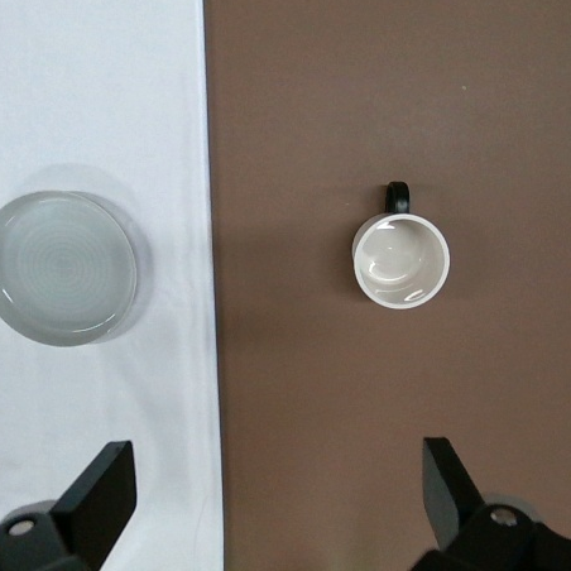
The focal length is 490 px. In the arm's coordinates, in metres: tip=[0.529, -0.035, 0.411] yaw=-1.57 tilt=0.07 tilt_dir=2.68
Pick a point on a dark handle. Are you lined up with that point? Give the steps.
Dark handle: pixel (397, 188)
Spot straight below the gripper: (308, 259)
Error right in the image: about 0.095 m
Error up in the image: about 0.081 m
Image right, in the arm's axes = (cos(yaw), sin(yaw)) = (cos(-1.57), sin(-1.57)) = (0.001, -1.000)
Image up, in the arm's axes = (-sin(yaw), cos(yaw)) = (1.000, 0.001)
Move = error right * image right + error up * image up = 0.095 * (0.001, -1.000) + 0.081 * (1.000, 0.001) = (0.081, -0.095) m
Goal = tip + move = (0.529, -0.035) + (0.081, -0.095) = (0.610, -0.130) m
Distance to move = sqrt(0.081^2 + (-0.095)^2) = 0.125 m
Lined up (within 0.02 m)? 0.125 >= 0.02, so no
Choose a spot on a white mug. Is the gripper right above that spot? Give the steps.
White mug: pixel (402, 260)
Spot straight below the gripper: (308, 259)
Error right in the image: about 0.107 m
Error up in the image: about -0.001 m
Image right, in the arm's axes = (cos(yaw), sin(yaw)) = (cos(-1.57), sin(-1.57)) = (0.001, -1.000)
Image up, in the arm's axes = (-sin(yaw), cos(yaw)) = (1.000, 0.001)
Move = error right * image right + error up * image up = 0.107 * (0.001, -1.000) + (-0.001) * (1.000, 0.001) = (-0.001, -0.107) m
Goal = tip + move = (0.529, -0.035) + (-0.001, -0.107) = (0.528, -0.142) m
Distance to move = sqrt((-0.001)^2 + (-0.107)^2) = 0.107 m
Lined up (within 0.02 m)? 0.107 >= 0.02, so no
